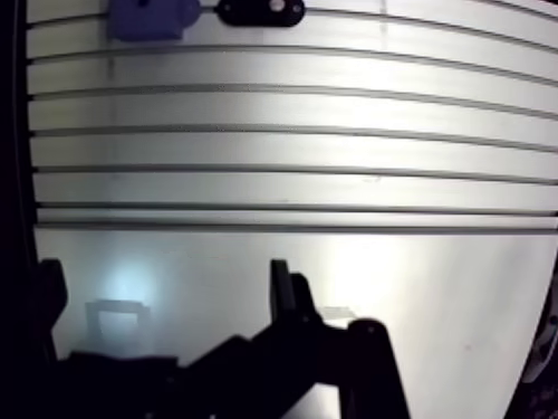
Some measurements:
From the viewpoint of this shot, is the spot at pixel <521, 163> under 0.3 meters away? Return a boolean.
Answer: false
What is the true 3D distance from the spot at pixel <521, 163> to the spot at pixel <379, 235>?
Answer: roughly 0.248 meters
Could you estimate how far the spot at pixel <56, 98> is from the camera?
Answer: Around 0.494 meters.
